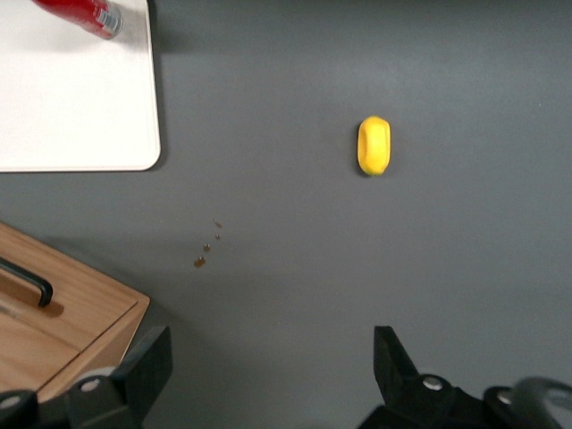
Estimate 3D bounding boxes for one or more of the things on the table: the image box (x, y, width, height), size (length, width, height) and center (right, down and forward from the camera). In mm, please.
1. yellow object: [358, 116, 33, 59]; [78, 42, 46]; [125, -101, 500] mm

